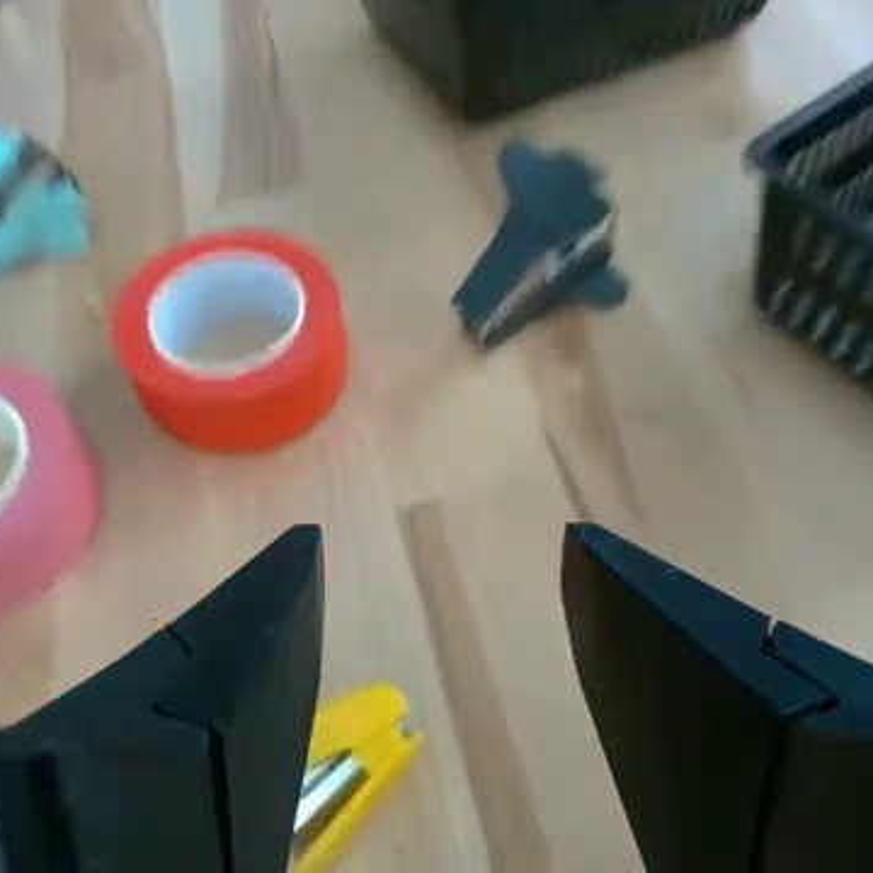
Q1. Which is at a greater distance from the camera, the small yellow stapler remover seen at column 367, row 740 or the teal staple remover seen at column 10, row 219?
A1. The teal staple remover, I'd say.

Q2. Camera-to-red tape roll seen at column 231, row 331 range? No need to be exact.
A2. The camera is 9 inches from the red tape roll seen at column 231, row 331.

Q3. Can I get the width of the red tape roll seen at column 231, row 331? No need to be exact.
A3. It measures about 2 inches.

